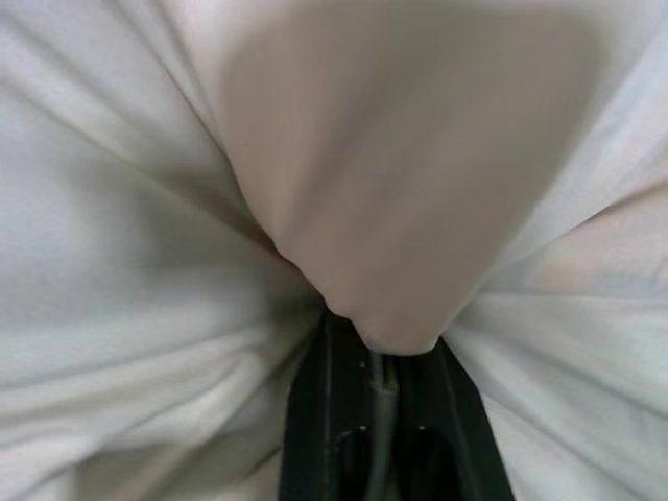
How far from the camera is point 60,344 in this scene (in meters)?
0.065

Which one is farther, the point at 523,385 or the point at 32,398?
the point at 523,385

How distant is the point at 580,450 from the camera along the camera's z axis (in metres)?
0.091

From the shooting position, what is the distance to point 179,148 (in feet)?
0.232

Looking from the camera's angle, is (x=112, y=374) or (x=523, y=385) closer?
(x=112, y=374)

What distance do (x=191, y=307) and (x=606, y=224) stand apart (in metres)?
0.076

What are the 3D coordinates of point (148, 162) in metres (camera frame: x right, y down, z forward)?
(-0.031, -0.014, 0.071)

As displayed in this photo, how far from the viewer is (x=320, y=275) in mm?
72

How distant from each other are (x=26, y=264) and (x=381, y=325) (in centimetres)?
5.4

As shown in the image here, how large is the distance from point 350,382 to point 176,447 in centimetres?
3.9

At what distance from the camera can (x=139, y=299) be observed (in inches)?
2.78

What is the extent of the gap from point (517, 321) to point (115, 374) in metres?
0.075

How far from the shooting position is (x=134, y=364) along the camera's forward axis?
7.3 centimetres

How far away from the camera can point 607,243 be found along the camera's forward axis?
0.249 ft

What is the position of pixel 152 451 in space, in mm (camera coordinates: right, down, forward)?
(-33, 38, 77)

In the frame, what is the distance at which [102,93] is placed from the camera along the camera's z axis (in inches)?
2.60

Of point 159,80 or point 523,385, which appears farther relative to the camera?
point 523,385
